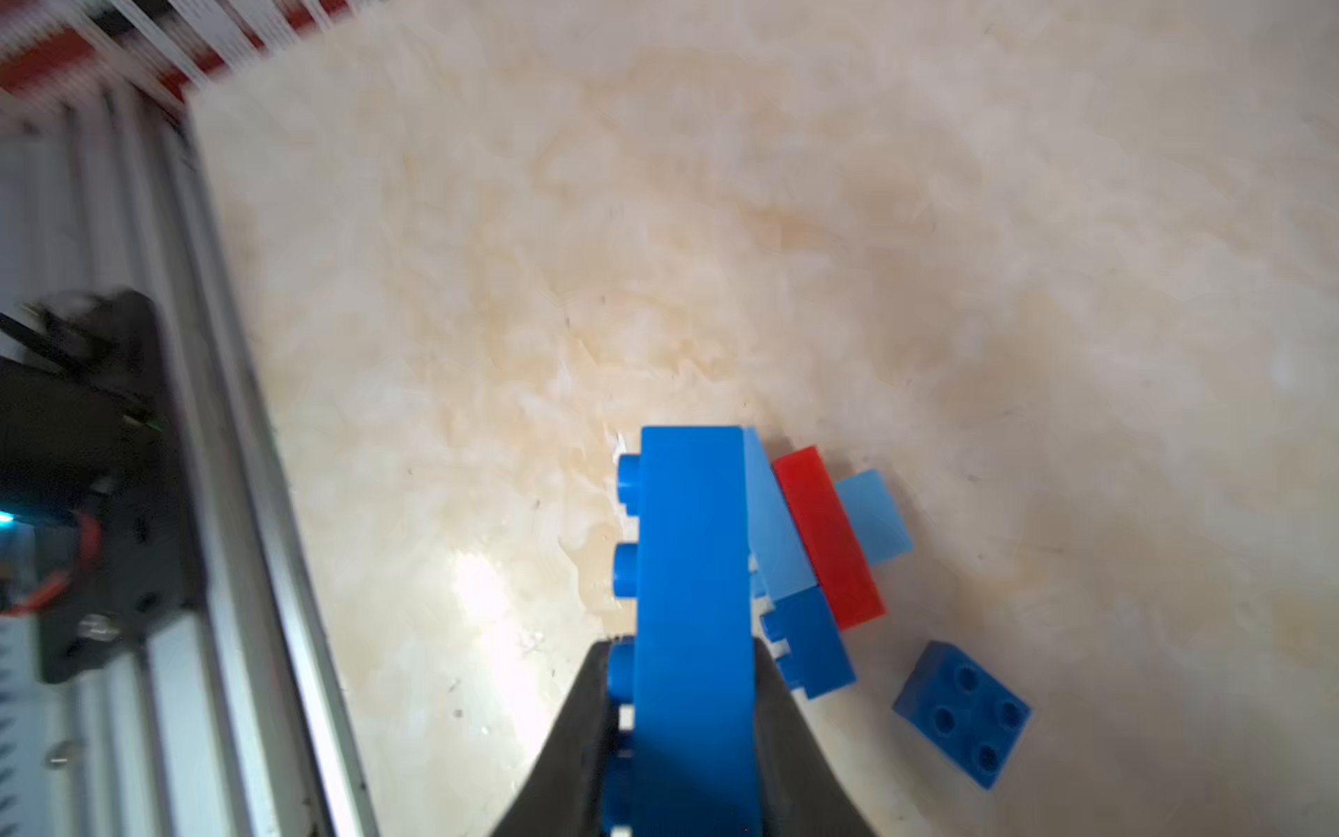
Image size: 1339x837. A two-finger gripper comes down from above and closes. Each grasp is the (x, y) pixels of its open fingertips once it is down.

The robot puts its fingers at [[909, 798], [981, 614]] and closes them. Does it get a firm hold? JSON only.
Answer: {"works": true}

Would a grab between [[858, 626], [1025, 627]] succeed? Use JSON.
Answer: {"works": false, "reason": "slips"}

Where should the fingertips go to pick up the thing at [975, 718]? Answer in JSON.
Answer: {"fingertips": [[890, 654], [1020, 766]]}

